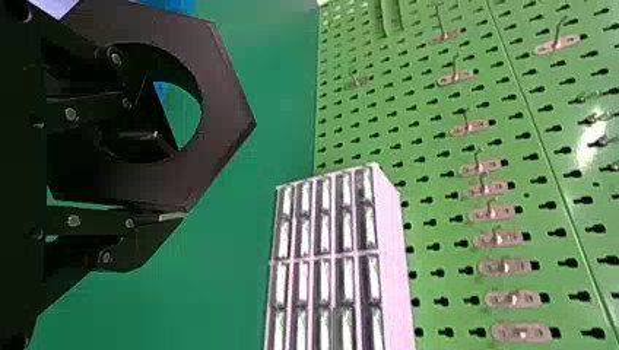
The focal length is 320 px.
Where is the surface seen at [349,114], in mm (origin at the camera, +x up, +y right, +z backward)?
(174, 106, -862)

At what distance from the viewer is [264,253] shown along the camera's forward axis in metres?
0.592

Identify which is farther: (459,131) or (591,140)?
(459,131)

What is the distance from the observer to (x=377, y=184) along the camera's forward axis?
559mm

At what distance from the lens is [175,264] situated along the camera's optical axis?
0.422 m

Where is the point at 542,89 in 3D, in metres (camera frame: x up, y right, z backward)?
(0.183, 0.477, -0.643)

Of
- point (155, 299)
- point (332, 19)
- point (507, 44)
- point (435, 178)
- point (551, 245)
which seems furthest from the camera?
point (332, 19)

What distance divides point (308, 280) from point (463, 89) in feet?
1.805

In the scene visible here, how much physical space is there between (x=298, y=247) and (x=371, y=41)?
2.254ft

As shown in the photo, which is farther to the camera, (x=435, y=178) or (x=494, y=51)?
(x=494, y=51)

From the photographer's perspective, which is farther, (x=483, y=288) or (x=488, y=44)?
(x=488, y=44)

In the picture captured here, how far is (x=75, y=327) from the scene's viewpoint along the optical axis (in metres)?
0.309

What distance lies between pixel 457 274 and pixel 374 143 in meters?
0.354

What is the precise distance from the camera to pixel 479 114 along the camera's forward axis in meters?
0.674

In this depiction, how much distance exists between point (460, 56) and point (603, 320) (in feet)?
1.955

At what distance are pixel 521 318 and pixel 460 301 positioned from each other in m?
0.089

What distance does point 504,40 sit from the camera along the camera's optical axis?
0.722 m

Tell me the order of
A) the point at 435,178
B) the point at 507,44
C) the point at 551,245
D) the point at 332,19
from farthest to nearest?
the point at 332,19
the point at 507,44
the point at 435,178
the point at 551,245

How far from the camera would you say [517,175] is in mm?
584

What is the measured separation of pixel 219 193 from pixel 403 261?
0.359 metres

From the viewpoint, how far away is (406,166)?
0.706 meters

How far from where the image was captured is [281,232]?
60.0 centimetres

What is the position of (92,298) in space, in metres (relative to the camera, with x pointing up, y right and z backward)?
(-0.127, -0.229, -0.327)
